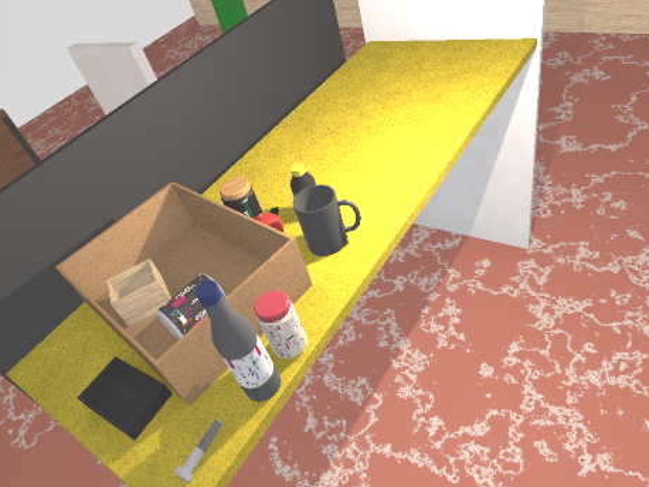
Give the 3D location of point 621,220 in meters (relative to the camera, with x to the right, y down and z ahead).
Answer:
(1.125, -0.089, 1.915)

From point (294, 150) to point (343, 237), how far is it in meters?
0.41

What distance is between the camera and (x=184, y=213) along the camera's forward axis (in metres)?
1.10

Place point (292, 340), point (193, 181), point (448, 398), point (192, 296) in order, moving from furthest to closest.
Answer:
point (448, 398) > point (193, 181) > point (192, 296) > point (292, 340)

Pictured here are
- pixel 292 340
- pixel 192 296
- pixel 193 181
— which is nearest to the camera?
pixel 292 340

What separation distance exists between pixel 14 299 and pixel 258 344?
0.67m

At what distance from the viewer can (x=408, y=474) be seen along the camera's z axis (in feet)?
4.59

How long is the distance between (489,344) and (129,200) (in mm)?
1225

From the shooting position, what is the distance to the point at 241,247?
3.293ft

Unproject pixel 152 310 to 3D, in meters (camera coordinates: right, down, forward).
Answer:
(-0.339, 0.132, 0.922)

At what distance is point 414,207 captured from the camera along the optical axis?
0.98 metres

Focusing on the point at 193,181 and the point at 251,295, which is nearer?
the point at 251,295

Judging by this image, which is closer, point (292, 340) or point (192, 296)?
point (292, 340)

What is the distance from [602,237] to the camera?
73.82 inches

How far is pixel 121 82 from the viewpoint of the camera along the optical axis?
2.42 metres

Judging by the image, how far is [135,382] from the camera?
813 mm

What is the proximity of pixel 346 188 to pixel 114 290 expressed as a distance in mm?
537

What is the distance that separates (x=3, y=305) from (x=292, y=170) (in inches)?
26.90

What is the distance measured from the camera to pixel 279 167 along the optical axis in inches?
47.90

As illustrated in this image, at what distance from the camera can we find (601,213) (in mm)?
1964

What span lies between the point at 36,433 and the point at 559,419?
1849 millimetres

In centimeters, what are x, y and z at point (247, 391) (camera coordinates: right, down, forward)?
(-11.8, 22.4, 72.0)
